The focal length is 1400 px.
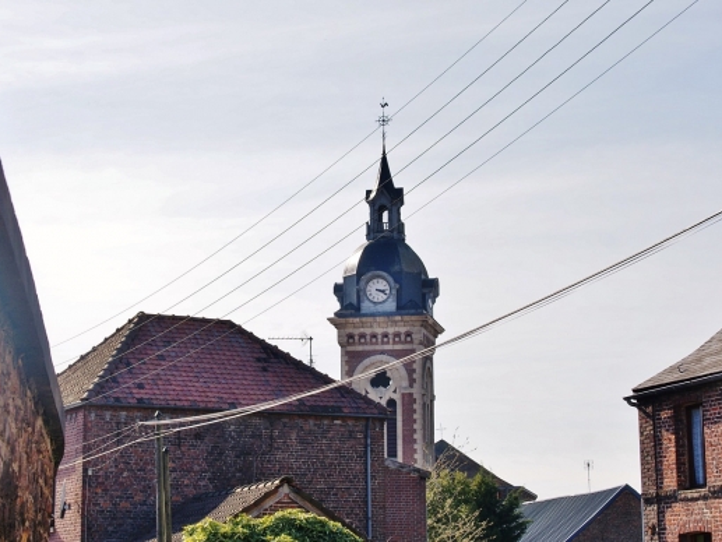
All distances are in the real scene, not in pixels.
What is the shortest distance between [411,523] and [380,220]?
3466 centimetres

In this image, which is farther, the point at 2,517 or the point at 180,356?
the point at 180,356

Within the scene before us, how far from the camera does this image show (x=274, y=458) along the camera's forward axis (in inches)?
1459

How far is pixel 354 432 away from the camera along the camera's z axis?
3807 centimetres

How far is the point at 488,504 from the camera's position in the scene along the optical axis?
56.2 meters

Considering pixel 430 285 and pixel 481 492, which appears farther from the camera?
pixel 430 285

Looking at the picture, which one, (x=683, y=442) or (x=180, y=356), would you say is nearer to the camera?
(x=683, y=442)

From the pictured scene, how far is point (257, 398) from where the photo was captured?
3707cm

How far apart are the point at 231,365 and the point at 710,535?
16.3 meters

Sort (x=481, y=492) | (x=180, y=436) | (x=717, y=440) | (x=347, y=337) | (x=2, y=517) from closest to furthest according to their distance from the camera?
(x=2, y=517) → (x=717, y=440) → (x=180, y=436) → (x=481, y=492) → (x=347, y=337)

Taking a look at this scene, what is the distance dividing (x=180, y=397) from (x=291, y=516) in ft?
36.8

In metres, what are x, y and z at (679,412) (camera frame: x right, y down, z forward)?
(5.93, 2.64, 26.15)

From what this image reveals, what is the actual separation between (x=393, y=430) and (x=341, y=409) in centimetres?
3109

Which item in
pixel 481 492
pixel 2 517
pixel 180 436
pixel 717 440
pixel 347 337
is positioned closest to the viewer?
pixel 2 517

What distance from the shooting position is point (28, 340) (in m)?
7.08

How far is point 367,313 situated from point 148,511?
36.3 metres

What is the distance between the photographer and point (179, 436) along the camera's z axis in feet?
117

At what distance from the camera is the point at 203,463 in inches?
1414

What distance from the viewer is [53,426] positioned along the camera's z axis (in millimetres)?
9164

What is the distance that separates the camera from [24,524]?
7780 mm

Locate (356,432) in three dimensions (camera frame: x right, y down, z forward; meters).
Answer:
(-0.12, 4.41, 38.13)

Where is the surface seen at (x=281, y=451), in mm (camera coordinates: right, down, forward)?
(-2119, 4814, 37115)

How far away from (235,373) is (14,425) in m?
30.9
